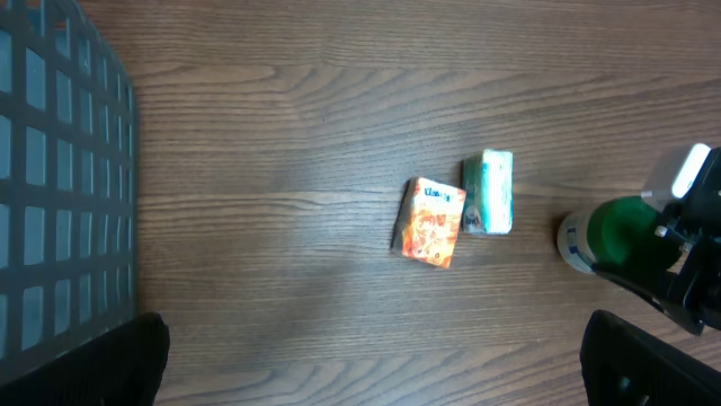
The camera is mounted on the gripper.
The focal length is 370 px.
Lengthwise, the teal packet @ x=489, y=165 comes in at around 74 millimeters.
